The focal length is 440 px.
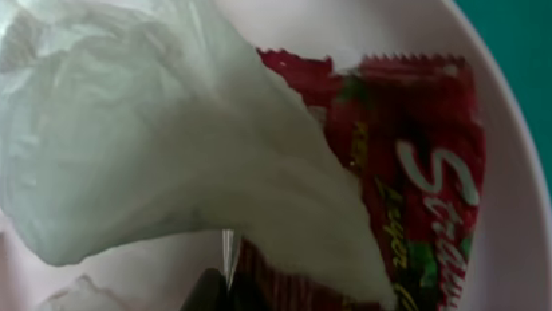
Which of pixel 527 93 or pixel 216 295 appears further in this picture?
pixel 527 93

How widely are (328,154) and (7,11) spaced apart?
0.085m

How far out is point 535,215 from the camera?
0.286ft

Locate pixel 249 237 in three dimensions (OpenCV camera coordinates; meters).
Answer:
(-0.006, 0.019, 0.100)

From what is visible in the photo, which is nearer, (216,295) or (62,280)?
(216,295)

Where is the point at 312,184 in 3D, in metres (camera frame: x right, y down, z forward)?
(0.008, 0.006, 0.097)

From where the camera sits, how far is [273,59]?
0.101 m

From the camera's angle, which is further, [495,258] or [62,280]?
[62,280]

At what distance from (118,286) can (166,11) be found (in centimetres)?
7.3

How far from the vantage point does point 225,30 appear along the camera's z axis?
0.101m

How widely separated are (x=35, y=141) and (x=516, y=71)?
0.375 feet

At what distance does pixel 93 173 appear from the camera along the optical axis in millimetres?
103

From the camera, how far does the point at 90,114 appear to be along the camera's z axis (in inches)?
3.98

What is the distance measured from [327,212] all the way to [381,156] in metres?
0.017

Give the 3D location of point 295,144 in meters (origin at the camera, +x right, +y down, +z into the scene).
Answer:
(0.004, -0.003, 0.098)

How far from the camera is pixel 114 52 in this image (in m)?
0.100

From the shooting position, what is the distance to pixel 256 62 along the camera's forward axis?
99 millimetres

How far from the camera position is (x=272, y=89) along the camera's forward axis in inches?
3.88

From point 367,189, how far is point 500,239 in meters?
0.028

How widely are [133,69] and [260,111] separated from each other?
32 mm

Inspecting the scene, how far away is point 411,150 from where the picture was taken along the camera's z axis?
0.284ft
